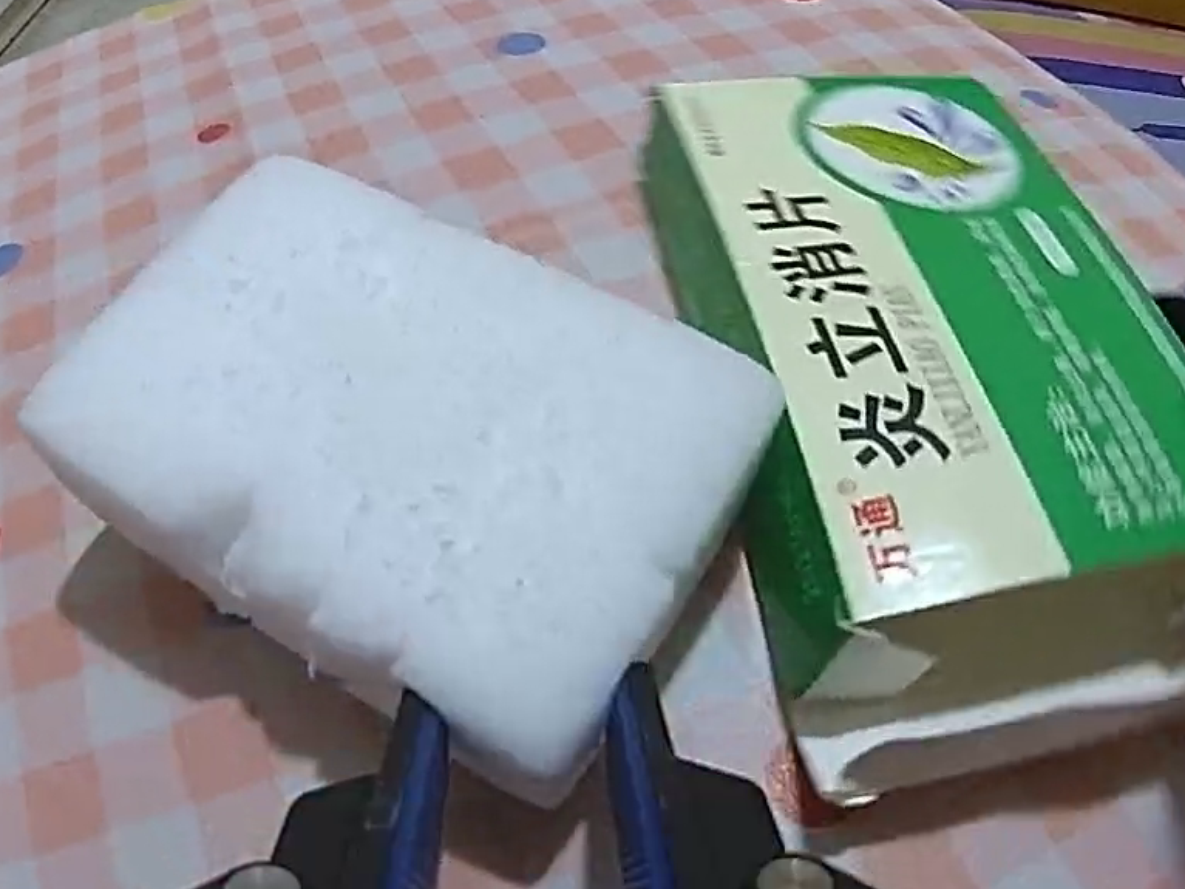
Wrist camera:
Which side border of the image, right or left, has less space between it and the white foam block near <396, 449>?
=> left
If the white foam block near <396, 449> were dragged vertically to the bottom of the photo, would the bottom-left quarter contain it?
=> yes
